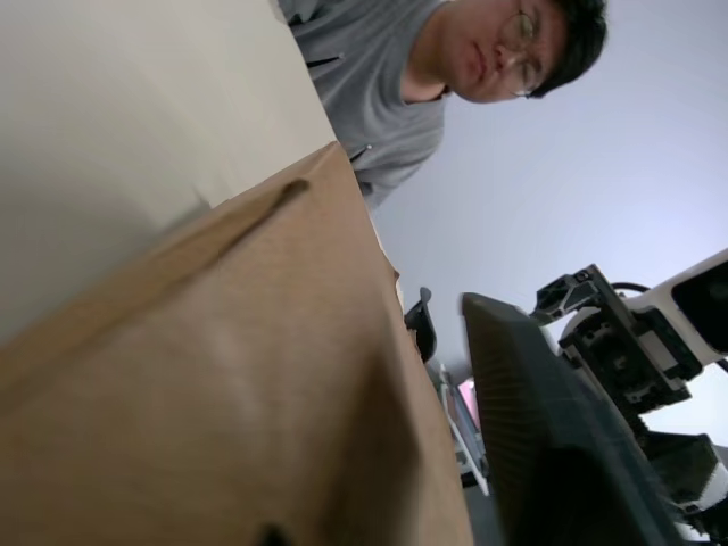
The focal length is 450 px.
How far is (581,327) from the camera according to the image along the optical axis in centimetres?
25.1

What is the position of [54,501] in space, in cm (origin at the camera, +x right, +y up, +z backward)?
(-3.0, -2.2, -4.3)

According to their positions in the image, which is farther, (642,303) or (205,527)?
(642,303)

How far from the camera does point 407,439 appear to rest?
7.9 centimetres

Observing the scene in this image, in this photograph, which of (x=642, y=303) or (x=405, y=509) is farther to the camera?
(x=642, y=303)

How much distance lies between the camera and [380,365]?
80 mm

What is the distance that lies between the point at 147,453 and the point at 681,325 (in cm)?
25.6

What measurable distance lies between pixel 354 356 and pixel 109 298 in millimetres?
38

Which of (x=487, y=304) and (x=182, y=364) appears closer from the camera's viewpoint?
(x=182, y=364)

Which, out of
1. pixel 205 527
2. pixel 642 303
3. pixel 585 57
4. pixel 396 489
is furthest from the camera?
pixel 585 57

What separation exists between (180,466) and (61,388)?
0.049 feet

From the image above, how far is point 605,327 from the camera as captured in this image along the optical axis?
24.3 centimetres

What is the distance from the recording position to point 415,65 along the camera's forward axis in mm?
829

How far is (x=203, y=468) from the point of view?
5.0cm

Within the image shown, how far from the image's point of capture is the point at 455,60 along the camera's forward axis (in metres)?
0.77

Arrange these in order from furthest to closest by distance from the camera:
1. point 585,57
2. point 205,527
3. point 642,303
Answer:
point 585,57
point 642,303
point 205,527

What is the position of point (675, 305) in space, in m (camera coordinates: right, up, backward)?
(0.162, -0.016, -0.230)

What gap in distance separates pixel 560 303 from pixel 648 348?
0.05 meters

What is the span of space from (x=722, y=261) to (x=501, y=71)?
2.015 feet

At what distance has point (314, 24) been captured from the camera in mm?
805

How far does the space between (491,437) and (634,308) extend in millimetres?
207

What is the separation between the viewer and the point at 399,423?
0.259 ft

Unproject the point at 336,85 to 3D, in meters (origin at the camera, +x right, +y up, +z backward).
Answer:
(-0.051, 0.357, -0.848)
